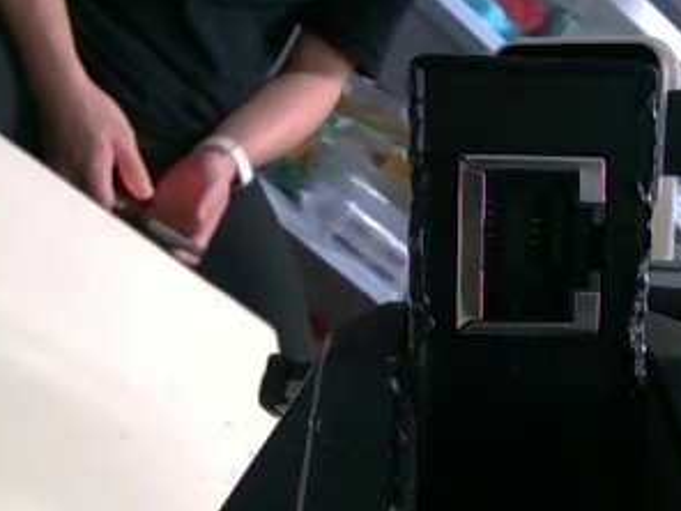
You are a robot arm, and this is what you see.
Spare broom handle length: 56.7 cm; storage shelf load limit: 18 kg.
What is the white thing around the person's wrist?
It is a wristband or watch strap.

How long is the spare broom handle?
56.7 cm

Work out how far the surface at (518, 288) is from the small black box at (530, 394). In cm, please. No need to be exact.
1

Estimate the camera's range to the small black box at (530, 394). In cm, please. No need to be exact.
8

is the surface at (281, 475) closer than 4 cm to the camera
no

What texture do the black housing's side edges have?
Rough and jagged

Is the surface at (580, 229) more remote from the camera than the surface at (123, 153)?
no

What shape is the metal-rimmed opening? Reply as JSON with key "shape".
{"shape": "rectangle"}

